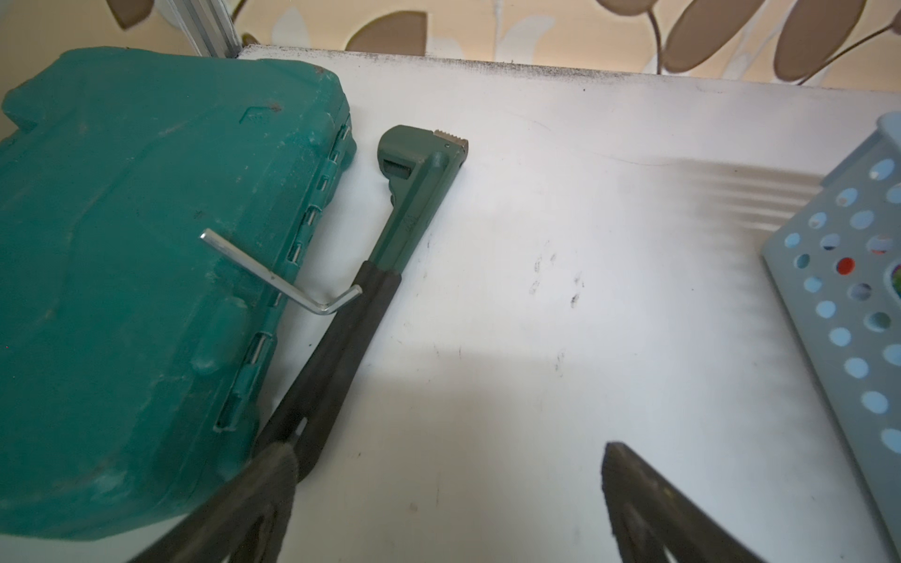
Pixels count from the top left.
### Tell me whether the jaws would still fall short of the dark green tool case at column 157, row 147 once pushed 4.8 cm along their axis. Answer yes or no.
yes

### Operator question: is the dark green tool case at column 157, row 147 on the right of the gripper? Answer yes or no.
no

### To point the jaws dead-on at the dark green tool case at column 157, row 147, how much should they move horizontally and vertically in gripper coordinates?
15.0 cm left, 7.1 cm up

